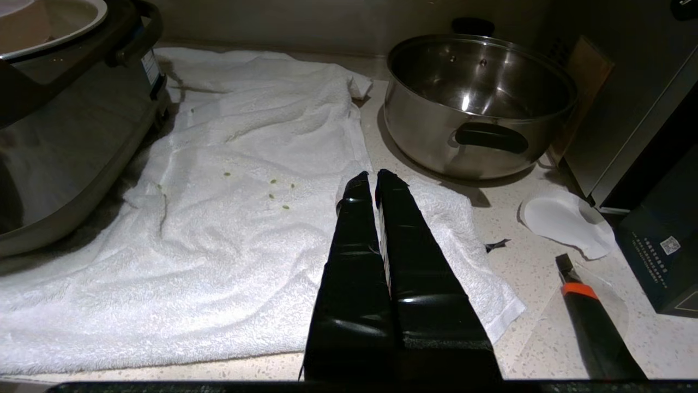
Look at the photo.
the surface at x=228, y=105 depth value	0.544 m
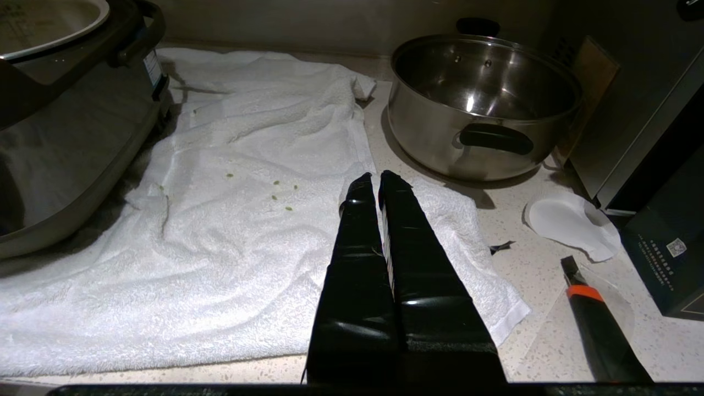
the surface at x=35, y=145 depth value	0.294 m
